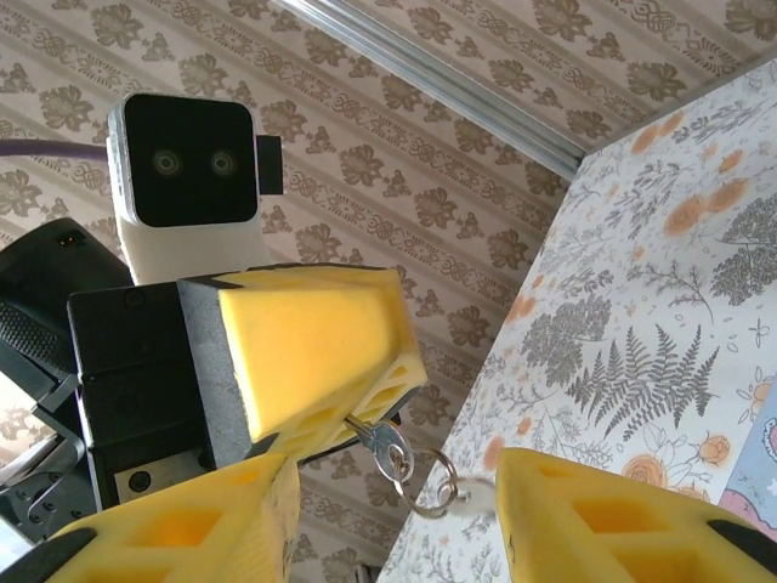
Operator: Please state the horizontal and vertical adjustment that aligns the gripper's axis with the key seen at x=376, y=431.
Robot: 0.5 cm left / 2.3 cm down.
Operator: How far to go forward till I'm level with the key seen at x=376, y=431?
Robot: 3.7 cm.
